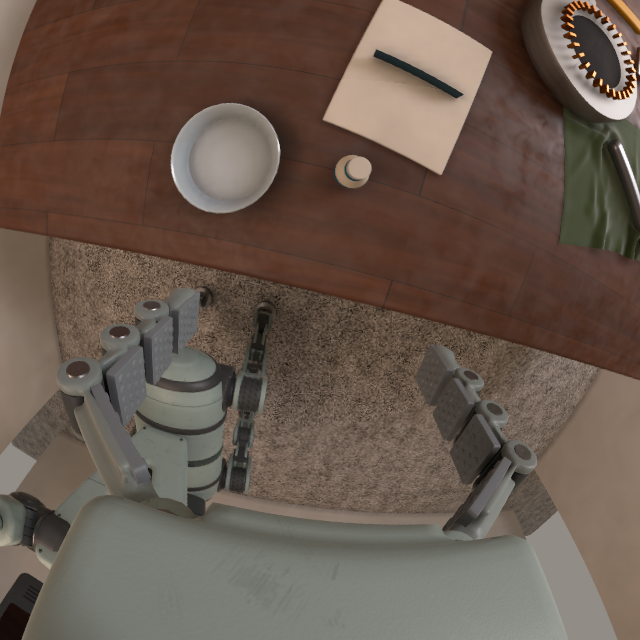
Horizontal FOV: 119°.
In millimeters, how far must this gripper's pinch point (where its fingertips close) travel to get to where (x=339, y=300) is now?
1113

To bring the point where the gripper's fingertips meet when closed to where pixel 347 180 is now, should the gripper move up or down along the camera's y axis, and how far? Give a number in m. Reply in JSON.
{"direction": "up", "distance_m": 0.167}

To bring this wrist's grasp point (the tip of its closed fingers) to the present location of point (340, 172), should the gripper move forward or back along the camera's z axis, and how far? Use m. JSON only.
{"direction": "forward", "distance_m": 0.176}

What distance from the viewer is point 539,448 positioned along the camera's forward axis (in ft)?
5.664

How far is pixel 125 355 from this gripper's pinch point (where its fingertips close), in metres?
0.089

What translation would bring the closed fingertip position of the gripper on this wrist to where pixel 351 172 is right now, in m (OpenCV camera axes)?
(0.034, -0.156, 0.132)

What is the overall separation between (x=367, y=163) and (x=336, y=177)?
77 millimetres

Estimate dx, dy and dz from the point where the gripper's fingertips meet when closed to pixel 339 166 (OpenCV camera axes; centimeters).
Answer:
(2.6, -18.7, 17.8)

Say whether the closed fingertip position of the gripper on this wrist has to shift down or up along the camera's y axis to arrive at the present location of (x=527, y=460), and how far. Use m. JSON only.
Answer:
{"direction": "down", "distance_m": 0.039}

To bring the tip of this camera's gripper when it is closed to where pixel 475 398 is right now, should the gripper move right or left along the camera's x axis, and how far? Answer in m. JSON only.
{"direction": "right", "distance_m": 0.066}

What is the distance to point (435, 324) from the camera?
4.274 feet

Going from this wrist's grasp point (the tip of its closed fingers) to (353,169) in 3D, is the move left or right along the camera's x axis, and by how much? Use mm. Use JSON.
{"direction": "right", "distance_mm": 36}

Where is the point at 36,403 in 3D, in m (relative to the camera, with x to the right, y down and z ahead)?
(-1.588, 0.468, 1.158)

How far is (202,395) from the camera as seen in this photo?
0.632m

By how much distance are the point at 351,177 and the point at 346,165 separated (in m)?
0.022

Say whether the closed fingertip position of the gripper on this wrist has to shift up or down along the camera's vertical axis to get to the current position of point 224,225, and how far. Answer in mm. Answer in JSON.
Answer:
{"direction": "up", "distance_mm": 143}

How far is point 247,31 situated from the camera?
286 mm

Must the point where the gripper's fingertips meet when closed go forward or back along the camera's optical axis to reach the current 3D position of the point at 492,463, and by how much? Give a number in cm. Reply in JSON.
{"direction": "back", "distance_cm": 6.0}

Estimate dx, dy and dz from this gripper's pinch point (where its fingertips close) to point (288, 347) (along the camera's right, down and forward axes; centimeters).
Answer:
(-13.6, 11.2, 119.6)
